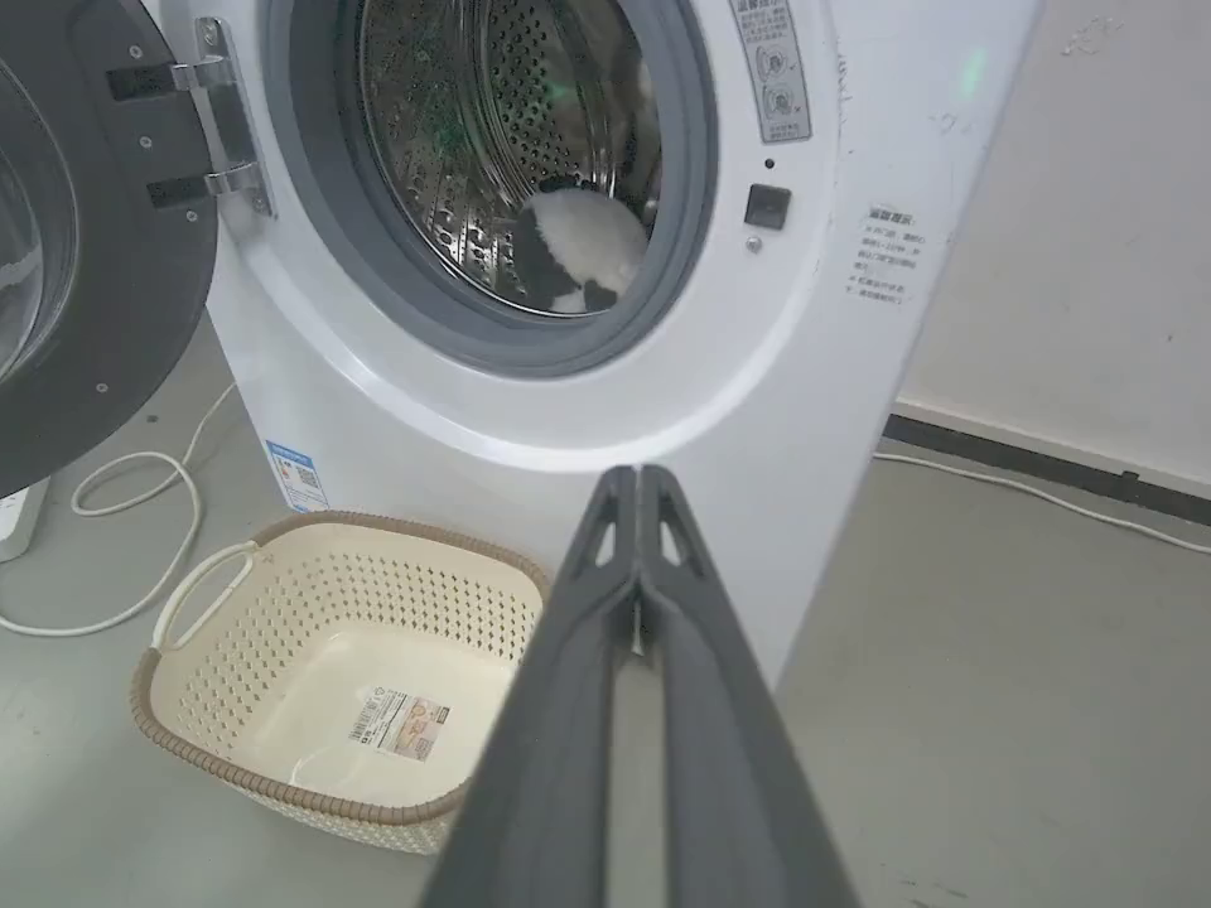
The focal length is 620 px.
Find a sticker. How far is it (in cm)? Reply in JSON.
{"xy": [399, 723], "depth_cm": 58.5}
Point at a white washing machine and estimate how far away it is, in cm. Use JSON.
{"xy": [51, 130], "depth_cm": 37.6}
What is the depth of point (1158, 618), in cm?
71.3
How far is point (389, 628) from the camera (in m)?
0.653
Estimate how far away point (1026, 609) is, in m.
0.723
